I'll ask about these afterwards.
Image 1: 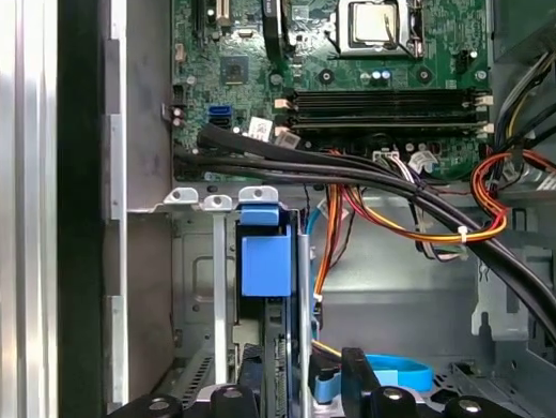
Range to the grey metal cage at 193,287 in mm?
338mm
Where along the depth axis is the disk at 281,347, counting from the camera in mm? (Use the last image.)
190mm
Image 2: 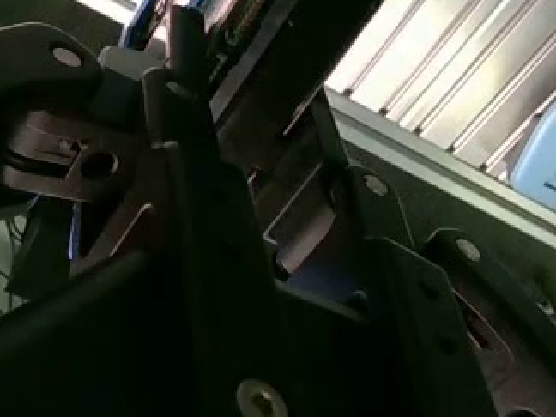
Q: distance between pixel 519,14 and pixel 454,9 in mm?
55mm
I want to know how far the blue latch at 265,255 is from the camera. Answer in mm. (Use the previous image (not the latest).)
184mm
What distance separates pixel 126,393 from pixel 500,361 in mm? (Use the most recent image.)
70mm
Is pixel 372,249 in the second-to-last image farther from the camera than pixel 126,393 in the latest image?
yes
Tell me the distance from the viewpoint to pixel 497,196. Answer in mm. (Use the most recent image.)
700mm
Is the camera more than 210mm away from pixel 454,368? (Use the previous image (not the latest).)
yes
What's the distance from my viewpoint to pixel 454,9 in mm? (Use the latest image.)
572mm
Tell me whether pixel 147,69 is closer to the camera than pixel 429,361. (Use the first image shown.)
yes
